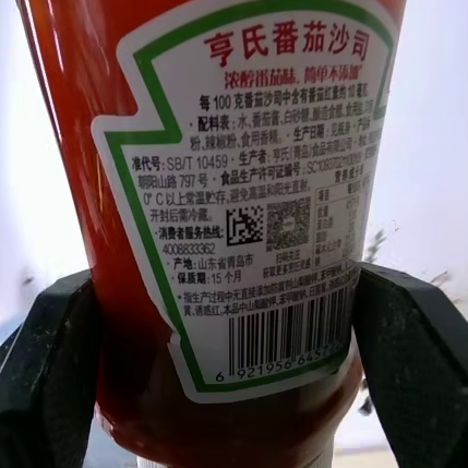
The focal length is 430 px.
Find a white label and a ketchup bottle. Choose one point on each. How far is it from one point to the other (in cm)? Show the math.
White label: at (240, 168), depth ≈ 6.1 cm
Ketchup bottle: at (218, 103), depth ≈ 5.8 cm
Gap in the image plane ≈ 0.9 cm
Depth gap = 6.1 - 5.8 = 0.3 cm
Straight-line distance = √(gap in the image plane² + depth gap²) = √(0.9² + 0.3²) = 0.9 cm
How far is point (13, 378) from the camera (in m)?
0.062
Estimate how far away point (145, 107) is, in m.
0.059
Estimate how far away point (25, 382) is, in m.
0.061
